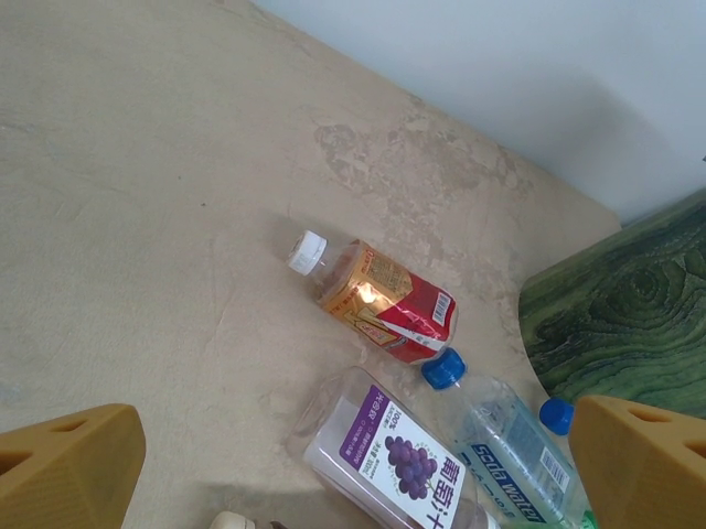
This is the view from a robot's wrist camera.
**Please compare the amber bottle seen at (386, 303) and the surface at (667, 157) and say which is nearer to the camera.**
the amber bottle seen at (386, 303)

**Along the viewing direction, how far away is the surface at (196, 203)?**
30.8 centimeters

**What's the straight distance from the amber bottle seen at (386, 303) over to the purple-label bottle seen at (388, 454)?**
9.7 centimeters

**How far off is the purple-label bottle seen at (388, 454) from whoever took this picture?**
26.7 centimeters

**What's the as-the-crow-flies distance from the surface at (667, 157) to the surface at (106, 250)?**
80.9 centimeters

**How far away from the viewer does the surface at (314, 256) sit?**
30.0 centimeters

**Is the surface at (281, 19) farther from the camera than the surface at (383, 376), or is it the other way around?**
the surface at (281, 19)

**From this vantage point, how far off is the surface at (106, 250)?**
25.9 centimeters

